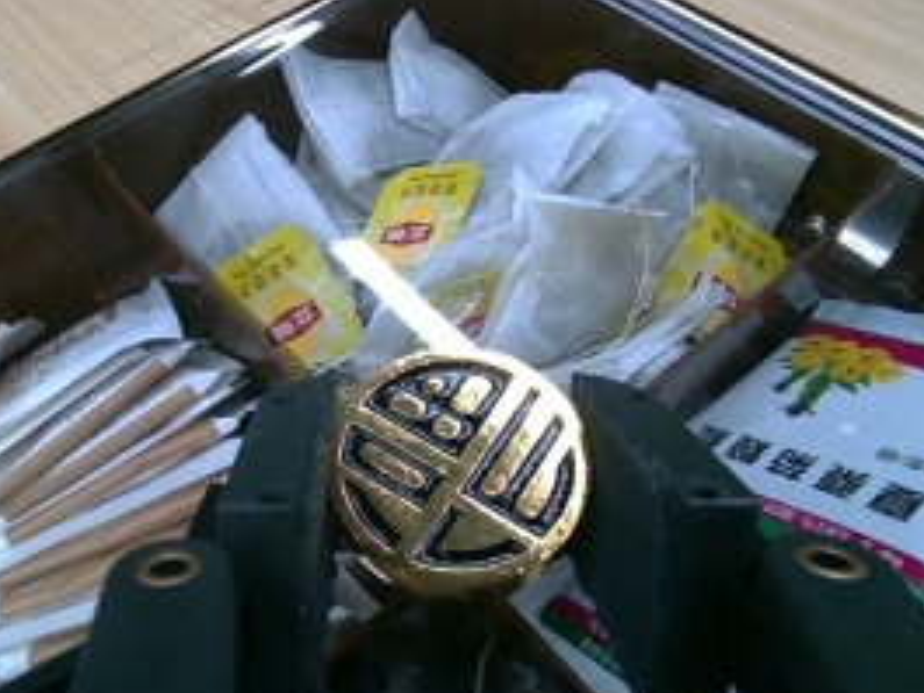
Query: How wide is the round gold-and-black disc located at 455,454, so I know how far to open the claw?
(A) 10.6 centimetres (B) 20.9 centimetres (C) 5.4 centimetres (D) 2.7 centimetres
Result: D
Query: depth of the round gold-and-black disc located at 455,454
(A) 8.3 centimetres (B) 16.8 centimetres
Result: A
